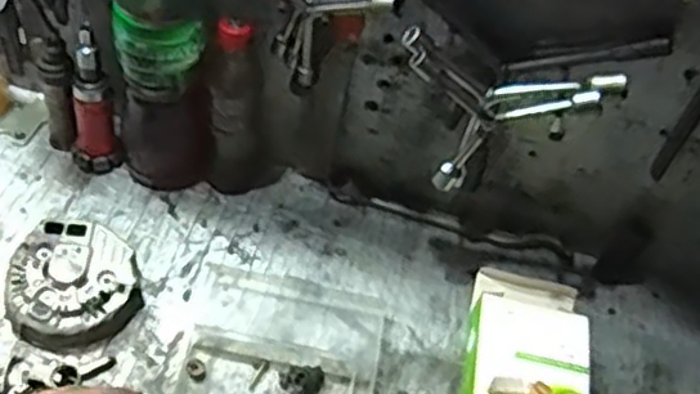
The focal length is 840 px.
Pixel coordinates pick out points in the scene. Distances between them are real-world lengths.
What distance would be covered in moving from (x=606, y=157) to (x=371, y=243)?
0.729 feet

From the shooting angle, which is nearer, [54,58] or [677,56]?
[677,56]

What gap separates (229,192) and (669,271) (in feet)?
1.37

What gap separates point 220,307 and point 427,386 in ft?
0.63

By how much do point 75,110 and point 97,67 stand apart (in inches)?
2.10

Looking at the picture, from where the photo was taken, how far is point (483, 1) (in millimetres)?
664

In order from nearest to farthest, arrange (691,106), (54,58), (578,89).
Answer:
(578,89) < (691,106) < (54,58)

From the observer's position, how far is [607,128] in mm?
724

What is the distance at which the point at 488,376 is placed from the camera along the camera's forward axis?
0.68m

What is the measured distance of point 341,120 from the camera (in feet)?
2.62

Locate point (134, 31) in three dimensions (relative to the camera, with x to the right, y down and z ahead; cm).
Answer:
(-17.4, -13.4, 67.1)

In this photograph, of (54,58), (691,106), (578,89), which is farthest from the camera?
(54,58)

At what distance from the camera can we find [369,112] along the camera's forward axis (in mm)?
779

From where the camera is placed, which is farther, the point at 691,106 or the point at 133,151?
the point at 133,151

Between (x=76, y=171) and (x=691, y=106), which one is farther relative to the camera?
(x=76, y=171)

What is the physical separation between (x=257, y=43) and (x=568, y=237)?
345mm

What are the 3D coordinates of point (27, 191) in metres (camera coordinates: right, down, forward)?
(-0.313, -0.006, 0.790)

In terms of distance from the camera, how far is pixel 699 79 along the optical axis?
2.161ft

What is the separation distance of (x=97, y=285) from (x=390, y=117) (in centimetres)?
30.2

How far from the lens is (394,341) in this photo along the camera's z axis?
0.74 meters

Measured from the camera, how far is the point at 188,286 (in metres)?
0.75

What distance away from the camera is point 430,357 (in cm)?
73.8

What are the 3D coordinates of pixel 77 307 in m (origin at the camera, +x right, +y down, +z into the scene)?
(-0.228, 0.092, 0.682)
